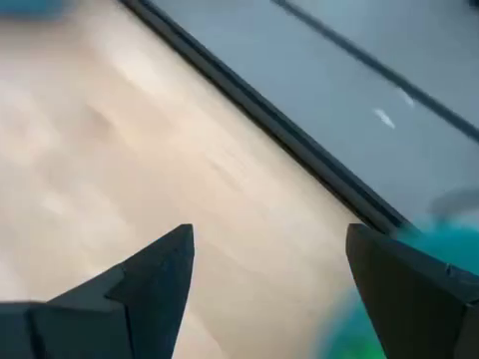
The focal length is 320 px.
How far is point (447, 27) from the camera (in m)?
1.709
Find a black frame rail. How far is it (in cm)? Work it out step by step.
Pixel: (257, 110)
Edge pixels: (255, 122), (271, 104)
Span in pixels = √((271 - 255)² + (122 - 104)²) = 24 px
True span ≈ 2.3 cm
Depth = focal length × true span / span in pixels = 320 × 2.3 / 24 = 30.7 cm
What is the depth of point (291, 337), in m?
0.238
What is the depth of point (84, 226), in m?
0.275
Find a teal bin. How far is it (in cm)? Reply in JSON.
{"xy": [477, 261], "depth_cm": 20.2}
